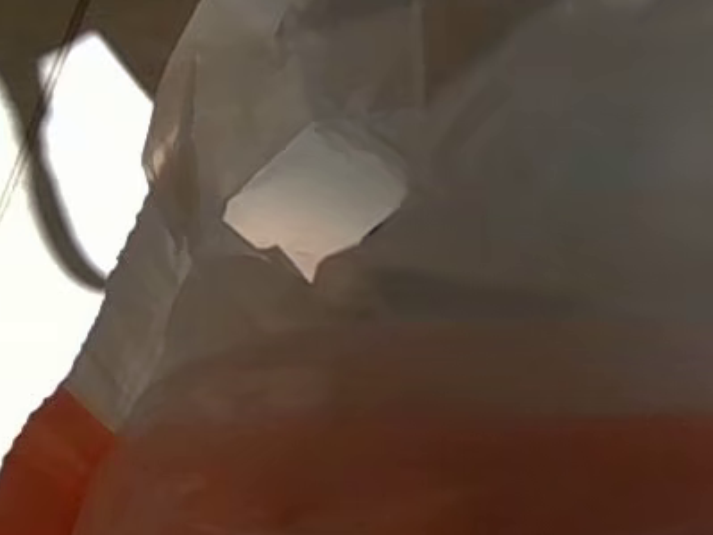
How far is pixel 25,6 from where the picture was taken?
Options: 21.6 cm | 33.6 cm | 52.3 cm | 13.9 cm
33.6 cm
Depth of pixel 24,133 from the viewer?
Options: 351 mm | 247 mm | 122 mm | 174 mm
351 mm
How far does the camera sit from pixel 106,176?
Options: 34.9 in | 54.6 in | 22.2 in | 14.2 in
14.2 in
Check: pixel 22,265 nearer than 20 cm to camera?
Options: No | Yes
No
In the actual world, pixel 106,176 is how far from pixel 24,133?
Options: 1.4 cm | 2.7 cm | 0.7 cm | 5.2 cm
2.7 cm
